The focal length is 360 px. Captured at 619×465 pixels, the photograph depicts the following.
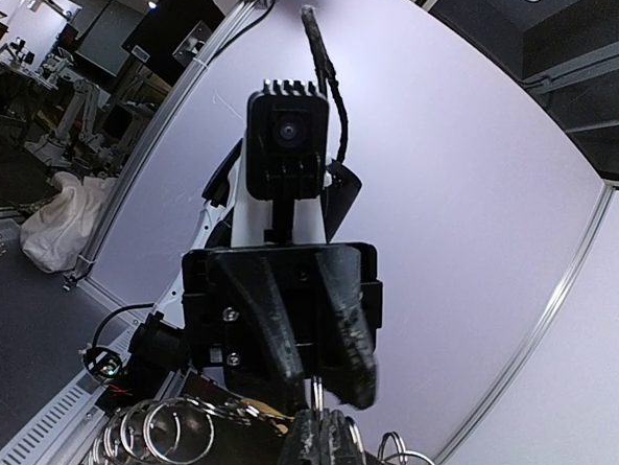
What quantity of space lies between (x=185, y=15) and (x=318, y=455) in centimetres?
85.4

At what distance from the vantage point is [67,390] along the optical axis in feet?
1.27

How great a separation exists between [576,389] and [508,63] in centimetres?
295.1

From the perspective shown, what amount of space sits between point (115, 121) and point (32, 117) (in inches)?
44.00

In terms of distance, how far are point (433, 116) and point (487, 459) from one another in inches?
32.33

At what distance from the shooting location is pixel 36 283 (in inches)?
20.86

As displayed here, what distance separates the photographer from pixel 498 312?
2.529 feet

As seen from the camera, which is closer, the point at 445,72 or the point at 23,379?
the point at 23,379

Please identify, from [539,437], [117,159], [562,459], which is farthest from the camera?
[117,159]

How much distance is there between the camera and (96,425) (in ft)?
1.21

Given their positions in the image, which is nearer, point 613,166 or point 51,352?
point 51,352

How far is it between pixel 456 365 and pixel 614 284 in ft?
1.48

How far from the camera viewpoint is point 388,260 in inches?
28.67

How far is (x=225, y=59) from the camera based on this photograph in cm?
65.2

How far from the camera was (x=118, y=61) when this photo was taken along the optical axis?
404.5cm

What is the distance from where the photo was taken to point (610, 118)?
219.1cm

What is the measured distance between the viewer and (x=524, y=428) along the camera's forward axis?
637mm

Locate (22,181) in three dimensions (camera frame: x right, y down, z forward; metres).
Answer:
(-2.457, -0.440, 2.323)

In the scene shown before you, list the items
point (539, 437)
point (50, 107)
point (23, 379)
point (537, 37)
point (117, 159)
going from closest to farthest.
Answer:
1. point (23, 379)
2. point (539, 437)
3. point (117, 159)
4. point (537, 37)
5. point (50, 107)

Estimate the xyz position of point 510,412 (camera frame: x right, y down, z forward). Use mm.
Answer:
(503, 449, 709)

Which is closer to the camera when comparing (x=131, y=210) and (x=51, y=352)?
(x=51, y=352)

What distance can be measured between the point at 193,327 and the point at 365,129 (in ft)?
2.02

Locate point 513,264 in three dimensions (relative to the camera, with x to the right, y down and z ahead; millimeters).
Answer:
(492, 78, 758)
